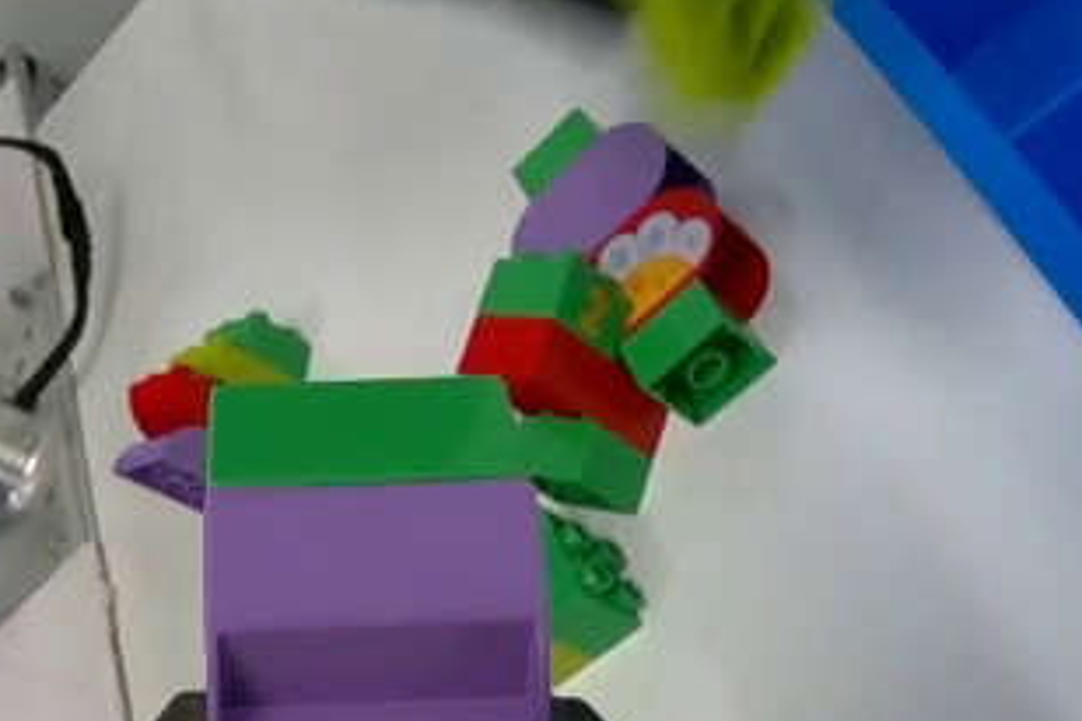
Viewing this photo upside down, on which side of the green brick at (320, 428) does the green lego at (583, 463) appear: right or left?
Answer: left
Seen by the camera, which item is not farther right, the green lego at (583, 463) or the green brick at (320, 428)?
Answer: the green brick
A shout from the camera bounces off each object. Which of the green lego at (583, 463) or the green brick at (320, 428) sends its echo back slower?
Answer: the green lego
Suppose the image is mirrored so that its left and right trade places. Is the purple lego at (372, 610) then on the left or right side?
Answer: right
